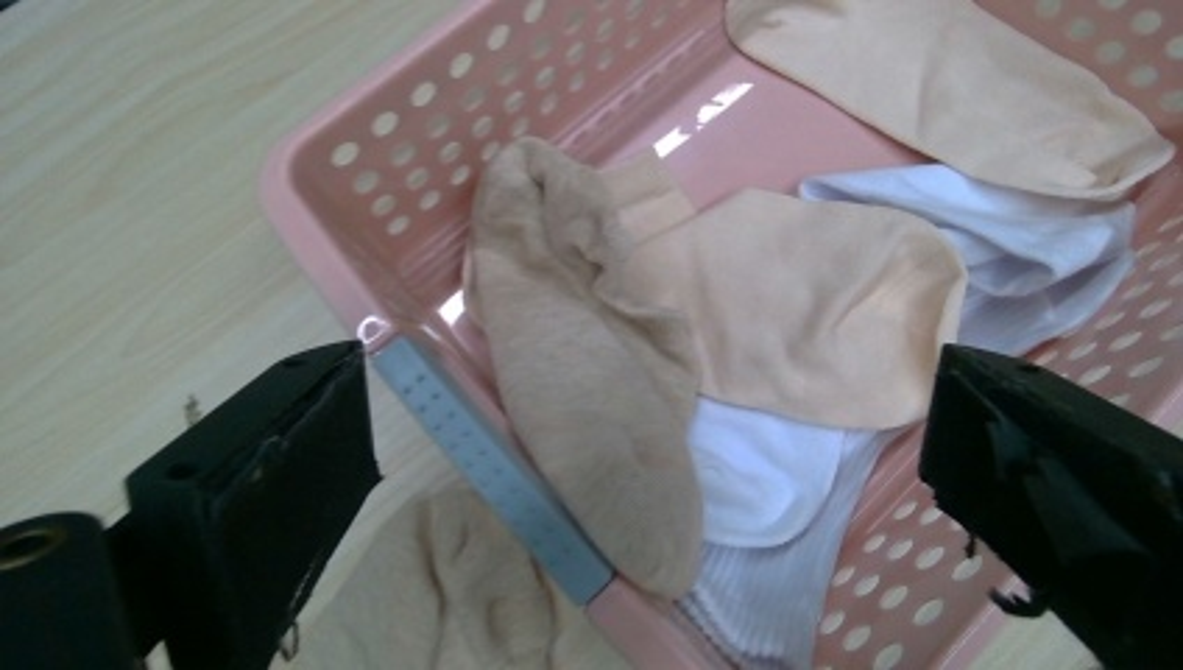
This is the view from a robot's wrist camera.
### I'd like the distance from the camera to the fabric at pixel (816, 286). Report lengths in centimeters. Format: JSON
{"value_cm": 21.4}

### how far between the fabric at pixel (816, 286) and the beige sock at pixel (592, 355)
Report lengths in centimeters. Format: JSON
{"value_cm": 8.3}

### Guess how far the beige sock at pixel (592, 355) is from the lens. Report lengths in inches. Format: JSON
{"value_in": 7.9}

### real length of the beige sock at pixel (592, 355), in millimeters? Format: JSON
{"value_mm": 147}

